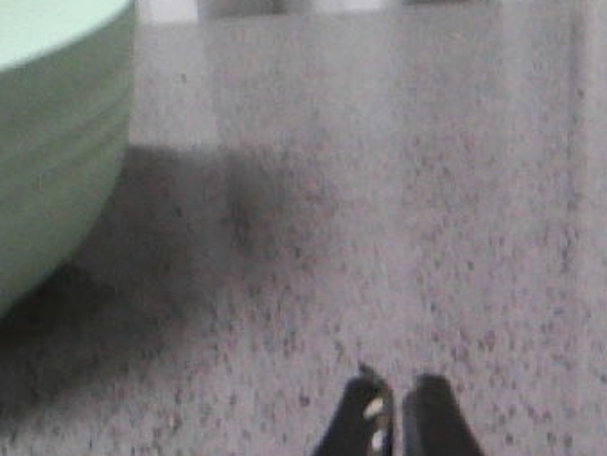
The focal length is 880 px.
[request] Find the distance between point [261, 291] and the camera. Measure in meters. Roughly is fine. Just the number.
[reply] 0.30
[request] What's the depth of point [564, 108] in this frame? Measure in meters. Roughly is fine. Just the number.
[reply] 0.42
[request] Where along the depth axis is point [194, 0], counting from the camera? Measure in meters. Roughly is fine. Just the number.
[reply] 0.64
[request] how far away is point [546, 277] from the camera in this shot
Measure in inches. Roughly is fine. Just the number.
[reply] 11
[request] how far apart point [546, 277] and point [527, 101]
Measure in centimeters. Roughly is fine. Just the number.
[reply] 17
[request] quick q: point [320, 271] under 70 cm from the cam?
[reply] Yes.
